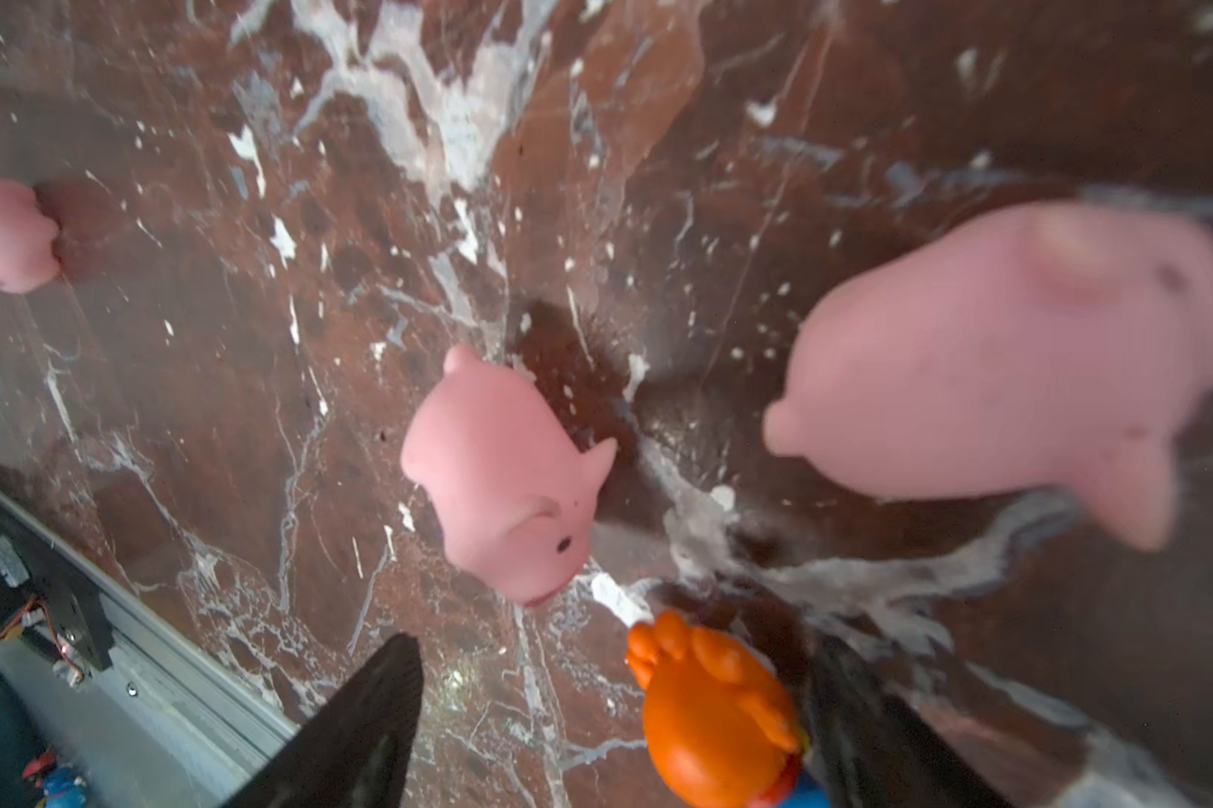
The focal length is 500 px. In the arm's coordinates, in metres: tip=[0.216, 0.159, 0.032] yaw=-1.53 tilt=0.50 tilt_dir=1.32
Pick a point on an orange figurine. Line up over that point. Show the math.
Orange figurine: at (716, 725)
Where the gripper would land: (650, 576)
Offset right in the picture ≈ 0.021 m
Offset up in the picture ≈ -0.007 m
Picture right, in the arm's axes = (cos(yaw), sin(yaw)) = (cos(-1.53), sin(-1.53)) = (0.041, -0.999)
Picture up, in the arm's axes = (-sin(yaw), cos(yaw)) = (0.999, 0.041)
Move = offset right · picture right + offset up · picture up = 0.021 · (0.041, -0.999) + (-0.007) · (0.999, 0.041) = (-0.006, -0.021) m
New position = tip + move = (0.216, 0.159) + (-0.006, -0.021) = (0.210, 0.138) m
Distance to move = √((-0.006)² + (-0.021)²) = 0.022 m
Lined up to begin with (within 0.02 m)? 0.022 ≥ 0.02, so no
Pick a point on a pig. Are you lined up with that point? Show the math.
Pig: at (506, 474)
Where the gripper would land: (650, 576)
Offset right in the picture ≈ -0.020 m
Offset up in the picture ≈ 0.033 m
Picture right, in the arm's axes = (cos(yaw), sin(yaw)) = (cos(-1.53), sin(-1.53)) = (0.041, -0.999)
Picture up, in the arm's axes = (-sin(yaw), cos(yaw)) = (0.999, 0.041)
Move = offset right · picture right + offset up · picture up = -0.020 · (0.041, -0.999) + 0.033 · (0.999, 0.041) = (0.032, 0.021) m
New position = tip + move = (0.216, 0.159) + (0.032, 0.021) = (0.248, 0.180) m
Distance to move = √(0.032² + 0.021²) = 0.038 m
Lined up (within 0.02 m)? 0.038 ≥ 0.02, so no
